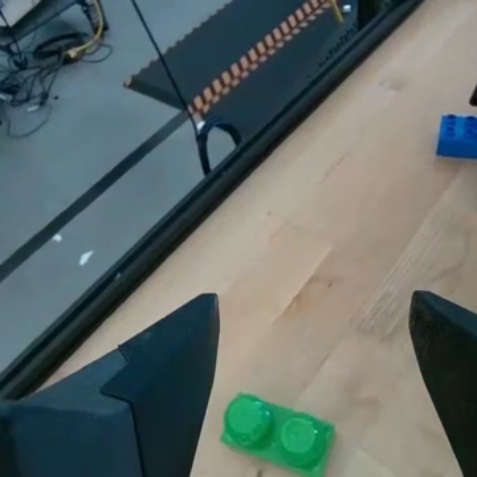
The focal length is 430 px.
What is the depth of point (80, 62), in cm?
220.3
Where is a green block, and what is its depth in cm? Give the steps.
Position in the image: (277, 431)
Opposite edges: (224, 413), (329, 453)
Size in pixels = √((329 − 224)² + (453 − 413)²) = 112 px
Physical size ≈ 6.4 cm
Depth = focal length × physical size ÷ size in pixels = 430 × 6.4 ÷ 112 = 24.6 cm
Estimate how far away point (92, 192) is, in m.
1.647
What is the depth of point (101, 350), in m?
0.320
